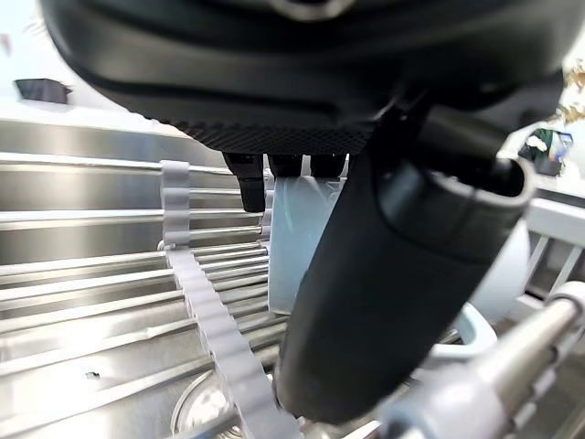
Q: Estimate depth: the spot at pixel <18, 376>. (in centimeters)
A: About 15 centimeters from the camera.
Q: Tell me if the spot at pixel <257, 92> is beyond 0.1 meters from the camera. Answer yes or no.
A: No.
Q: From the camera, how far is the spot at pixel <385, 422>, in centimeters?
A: 7 centimeters, roughly.
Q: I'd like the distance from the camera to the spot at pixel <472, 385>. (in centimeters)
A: The depth is 7 centimeters.
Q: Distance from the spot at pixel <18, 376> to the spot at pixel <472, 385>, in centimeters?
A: Somewhere around 23 centimeters.
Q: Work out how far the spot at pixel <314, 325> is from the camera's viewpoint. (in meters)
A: It's about 0.06 meters away.
